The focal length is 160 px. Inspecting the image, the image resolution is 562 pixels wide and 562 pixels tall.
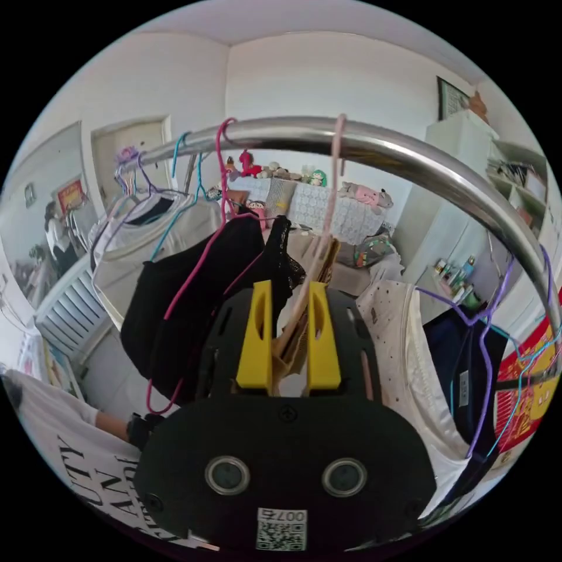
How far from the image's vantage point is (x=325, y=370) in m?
0.063

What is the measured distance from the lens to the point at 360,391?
0.054m

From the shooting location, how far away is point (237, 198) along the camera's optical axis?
1612 mm

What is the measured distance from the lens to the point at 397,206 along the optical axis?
1.396 m

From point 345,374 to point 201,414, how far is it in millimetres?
58

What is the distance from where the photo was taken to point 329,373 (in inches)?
2.43

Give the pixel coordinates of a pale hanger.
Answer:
(328, 223)

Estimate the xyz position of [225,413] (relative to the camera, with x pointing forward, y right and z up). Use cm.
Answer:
(4.3, -1.9, -4.2)

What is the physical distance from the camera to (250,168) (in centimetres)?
160.4

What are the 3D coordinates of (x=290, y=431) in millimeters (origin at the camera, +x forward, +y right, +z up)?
(39, 2, -45)

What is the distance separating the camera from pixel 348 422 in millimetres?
40

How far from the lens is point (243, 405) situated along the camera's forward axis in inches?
1.82

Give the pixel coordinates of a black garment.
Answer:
(198,293)

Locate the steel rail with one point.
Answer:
[363,147]
